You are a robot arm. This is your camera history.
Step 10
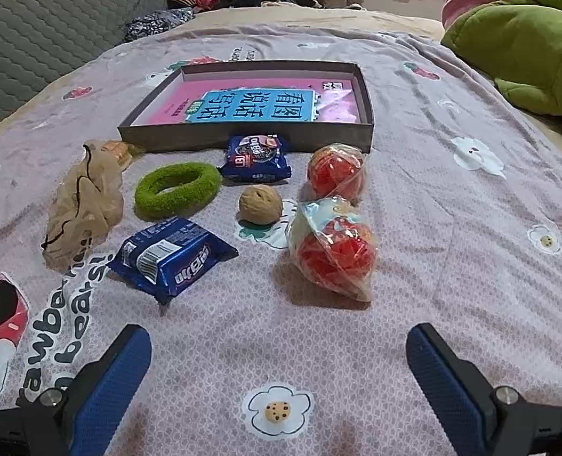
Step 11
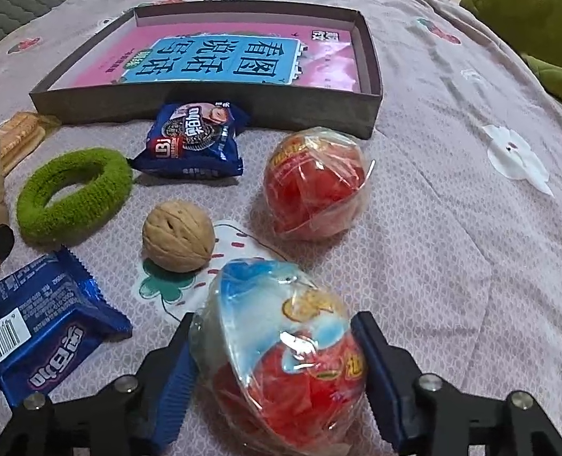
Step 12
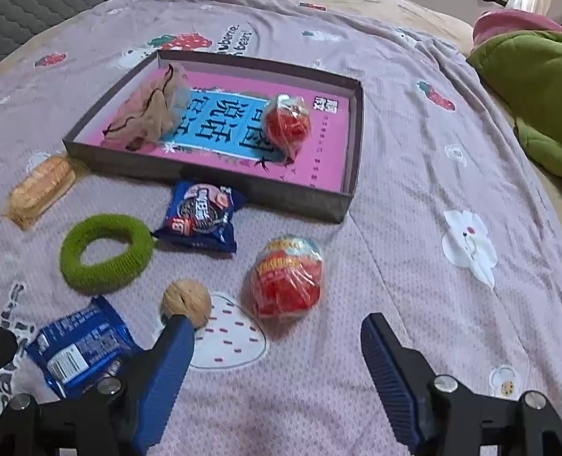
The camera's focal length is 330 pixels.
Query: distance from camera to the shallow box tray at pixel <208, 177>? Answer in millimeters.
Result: 278 mm
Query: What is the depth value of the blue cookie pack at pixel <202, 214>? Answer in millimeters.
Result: 251 mm
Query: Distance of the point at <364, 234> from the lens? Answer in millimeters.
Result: 284 mm
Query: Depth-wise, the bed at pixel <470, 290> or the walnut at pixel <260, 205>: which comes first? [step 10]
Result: the bed
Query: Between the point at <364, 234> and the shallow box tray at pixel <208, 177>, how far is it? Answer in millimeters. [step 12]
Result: 146 mm
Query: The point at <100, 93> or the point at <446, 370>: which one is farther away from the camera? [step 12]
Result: the point at <100, 93>
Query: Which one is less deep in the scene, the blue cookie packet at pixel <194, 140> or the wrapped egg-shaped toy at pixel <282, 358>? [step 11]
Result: the wrapped egg-shaped toy
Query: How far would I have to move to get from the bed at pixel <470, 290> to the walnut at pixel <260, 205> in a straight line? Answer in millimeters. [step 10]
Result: 165 mm
